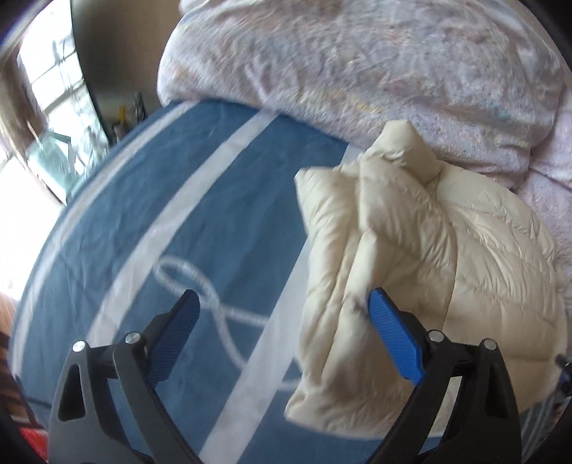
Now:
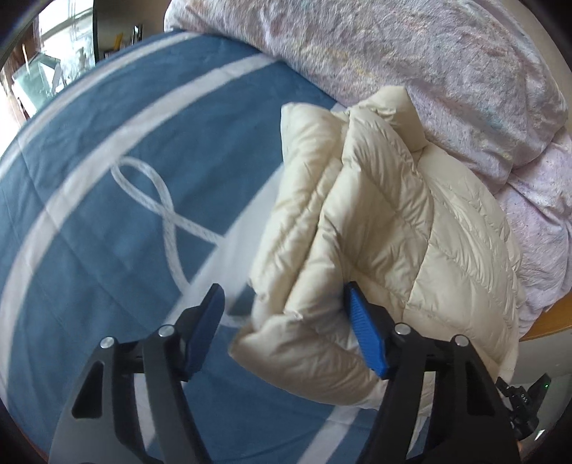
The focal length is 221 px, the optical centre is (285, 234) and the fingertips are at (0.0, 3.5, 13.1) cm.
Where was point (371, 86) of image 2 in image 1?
[376, 120]
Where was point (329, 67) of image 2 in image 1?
[330, 112]
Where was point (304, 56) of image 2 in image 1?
[303, 107]
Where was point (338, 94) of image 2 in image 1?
[347, 136]
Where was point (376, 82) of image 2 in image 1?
[379, 113]
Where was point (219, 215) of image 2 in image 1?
[261, 300]
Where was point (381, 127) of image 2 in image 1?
[391, 176]
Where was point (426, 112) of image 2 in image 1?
[435, 130]
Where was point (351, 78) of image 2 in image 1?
[355, 117]
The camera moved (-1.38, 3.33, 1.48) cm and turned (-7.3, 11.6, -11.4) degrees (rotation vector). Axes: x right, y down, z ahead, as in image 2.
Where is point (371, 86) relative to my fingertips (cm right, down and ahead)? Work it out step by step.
In image 1: (376, 120)
Lens distortion: too large to triangulate
Depth ≈ 20.1 cm
Right of the camera ≈ 10.1 cm
Down from the camera ≈ -17.3 cm
From the fingertips = (right, down, depth) - fingertips = (10.1, -17.3, 20.1) - (0.0, 3.5, 13.1) = (10.1, -20.8, 7.0) cm
Between the fingers? no
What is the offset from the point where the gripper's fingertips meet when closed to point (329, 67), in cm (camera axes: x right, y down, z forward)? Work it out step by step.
In image 1: (330, 112)
Lens distortion: too large to triangulate
Depth ≈ 19.9 cm
Right of the camera ≈ 5.1 cm
Down from the camera ≈ -19.4 cm
From the fingertips = (right, down, depth) - fingertips = (5.1, -19.4, 19.9) - (0.0, 3.5, 13.1) = (5.1, -22.9, 6.8) cm
Between the fingers? no
